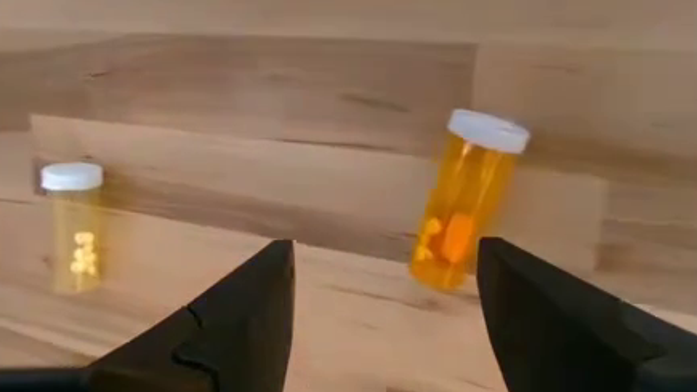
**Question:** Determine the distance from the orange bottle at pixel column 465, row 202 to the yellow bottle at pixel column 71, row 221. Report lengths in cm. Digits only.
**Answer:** 19.9

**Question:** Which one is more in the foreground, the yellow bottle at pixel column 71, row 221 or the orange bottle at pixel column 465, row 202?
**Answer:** orange bottle

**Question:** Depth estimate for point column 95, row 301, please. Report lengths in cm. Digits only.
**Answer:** 28.0

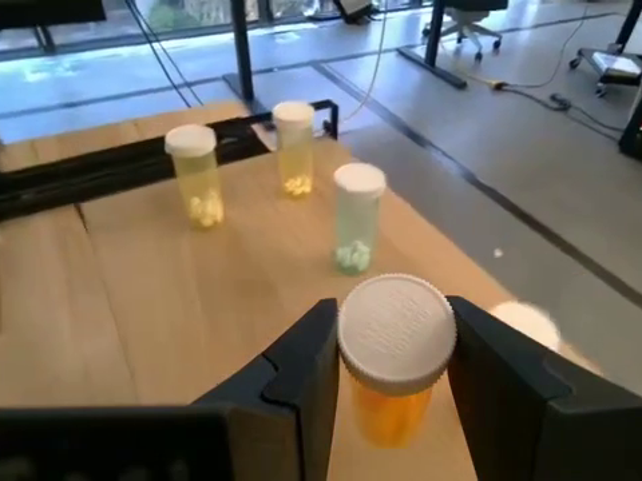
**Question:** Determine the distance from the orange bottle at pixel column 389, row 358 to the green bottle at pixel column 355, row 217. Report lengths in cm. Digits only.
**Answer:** 14.7

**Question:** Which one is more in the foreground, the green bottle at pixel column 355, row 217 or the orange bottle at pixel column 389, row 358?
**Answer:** orange bottle

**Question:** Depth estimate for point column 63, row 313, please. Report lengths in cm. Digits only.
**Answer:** 42.0

